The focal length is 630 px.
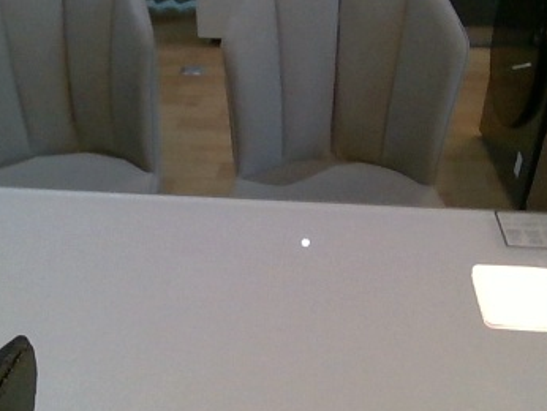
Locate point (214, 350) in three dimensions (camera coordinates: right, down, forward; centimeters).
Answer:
(-5.6, 13.6, 58.7)

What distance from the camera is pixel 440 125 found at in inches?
49.22

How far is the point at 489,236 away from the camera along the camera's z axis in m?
0.759

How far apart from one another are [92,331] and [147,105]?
82.1 cm

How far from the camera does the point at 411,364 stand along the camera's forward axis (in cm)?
57.9

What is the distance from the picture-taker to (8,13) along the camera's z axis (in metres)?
1.288

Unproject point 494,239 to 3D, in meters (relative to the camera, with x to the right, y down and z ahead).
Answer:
(0.259, 0.040, 0.753)

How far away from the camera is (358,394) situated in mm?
544

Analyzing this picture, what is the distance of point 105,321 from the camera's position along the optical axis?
61.6cm

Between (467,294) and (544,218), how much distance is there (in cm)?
19.0

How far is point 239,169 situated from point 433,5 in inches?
20.71

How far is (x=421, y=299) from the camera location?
65.7cm

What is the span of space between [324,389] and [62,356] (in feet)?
0.798

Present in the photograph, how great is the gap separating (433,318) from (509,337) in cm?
7.2

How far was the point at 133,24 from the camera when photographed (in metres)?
1.257

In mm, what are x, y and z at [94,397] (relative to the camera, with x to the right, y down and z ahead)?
(-154, 165, 529)

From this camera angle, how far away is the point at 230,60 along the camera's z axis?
123.5cm
